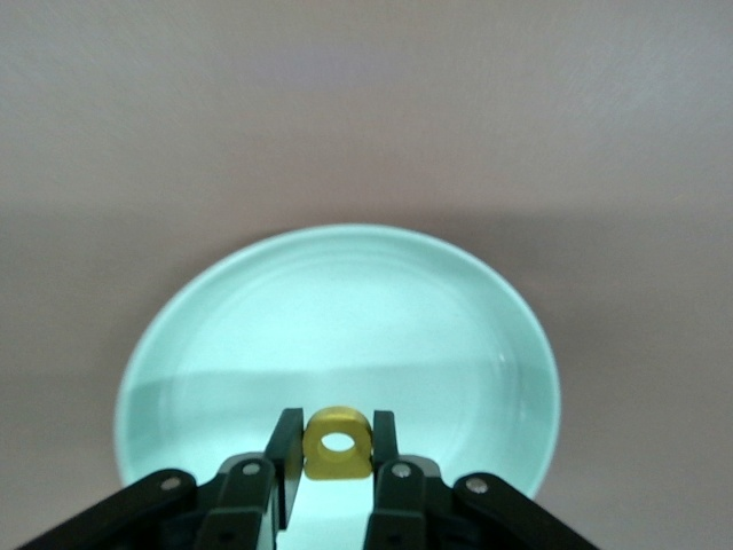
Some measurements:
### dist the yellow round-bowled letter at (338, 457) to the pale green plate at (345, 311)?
approximately 7 centimeters

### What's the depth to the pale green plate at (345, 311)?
approximately 21 centimeters

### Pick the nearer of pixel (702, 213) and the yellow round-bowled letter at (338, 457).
the yellow round-bowled letter at (338, 457)

